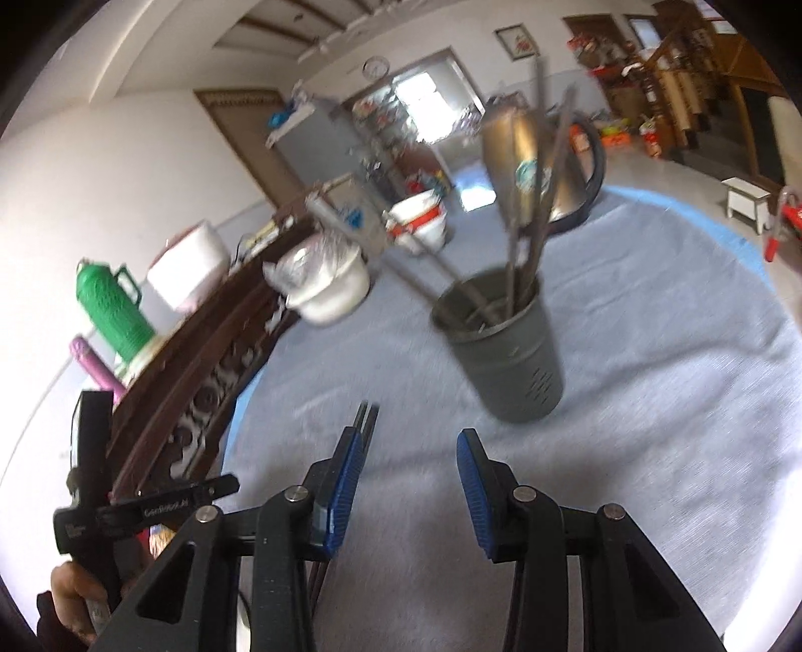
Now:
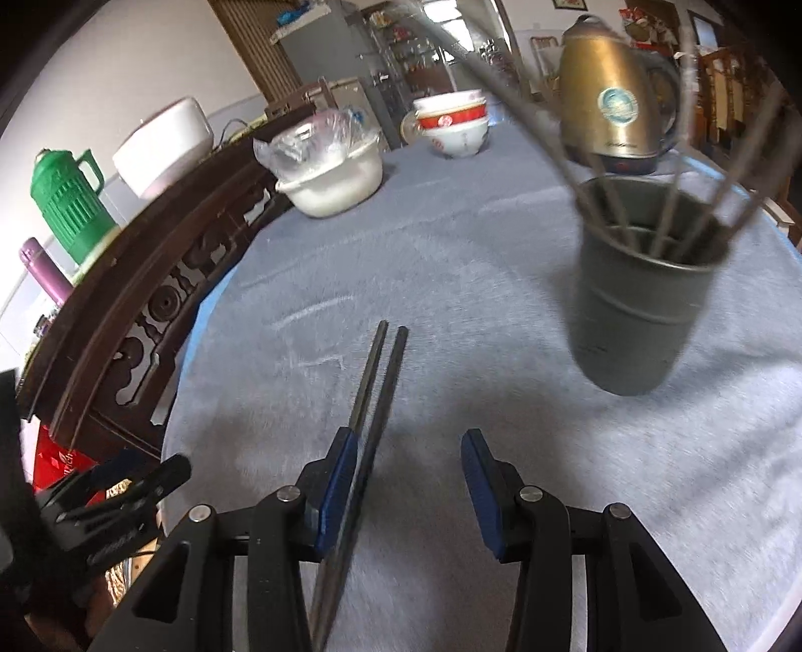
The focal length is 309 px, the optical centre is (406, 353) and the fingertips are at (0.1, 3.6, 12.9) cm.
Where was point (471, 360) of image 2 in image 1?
[416, 419]
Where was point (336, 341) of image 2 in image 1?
[335, 419]
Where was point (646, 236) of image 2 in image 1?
[502, 305]
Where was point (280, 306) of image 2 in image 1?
[298, 398]
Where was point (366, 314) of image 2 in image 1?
[354, 398]
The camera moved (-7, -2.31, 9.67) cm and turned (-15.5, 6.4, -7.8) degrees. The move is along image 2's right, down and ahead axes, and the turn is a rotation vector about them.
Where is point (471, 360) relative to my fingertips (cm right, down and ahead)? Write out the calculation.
Same point in image 1: (416, 419)
Lens distortion: small
With the camera's turn undone = (416, 419) rotated by (15.5, -6.4, 7.8) degrees = (378, 333)
Shift in x = 378 - 471 = -93 px
Pixels from centre = 378 - 406 = -28 px
Depth = (focal length · move right - pixels from centre · move ahead) / shift = (309 · (-7) - (-28) · 9.67) / (-93) = (-2163 - (-270.76)) / (-93) = -1892.24 / (-93) = 20.3 cm
Right of the camera = (x - centre x) · depth / focal length = (471 - 406) · 20.3 / 309 = 4.3 cm
Down from the camera = (y - centre y) · depth / focal length = (360 - 353) · 20.3 / 309 = 0.5 cm
From the fingertips = (right, down, depth) - fingertips = (4.3, 0.5, 20.3) - (0.1, 3.6, 12.9) = (4.2, -3.1, 7.4) cm
Would closing now pinch that exact spot? no
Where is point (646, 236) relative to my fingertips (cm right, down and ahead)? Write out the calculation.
Same point in image 1: (502, 305)
Lens distortion: too large to triangulate
Depth by eye ≈ 12.2 cm
Right of the camera ≈ 13.2 cm
Down from the camera ≈ -6.5 cm
From the fingertips = (right, down, depth) - fingertips = (13.2, -6.5, 12.2) - (0.1, 3.6, 12.9) = (13.1, -10.1, -0.7) cm
Would closing now pinch that exact spot? no
